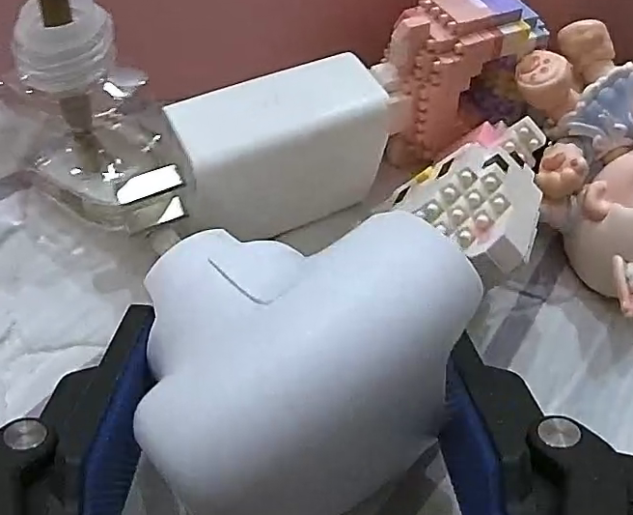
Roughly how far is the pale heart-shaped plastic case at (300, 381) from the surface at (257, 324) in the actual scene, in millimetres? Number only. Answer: 12
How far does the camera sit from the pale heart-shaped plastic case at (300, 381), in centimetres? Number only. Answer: 8.1
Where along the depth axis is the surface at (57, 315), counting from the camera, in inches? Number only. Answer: 5.0
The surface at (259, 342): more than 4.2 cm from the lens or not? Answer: yes
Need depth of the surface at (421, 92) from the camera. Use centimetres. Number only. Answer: 14.7
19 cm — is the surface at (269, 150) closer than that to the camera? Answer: yes
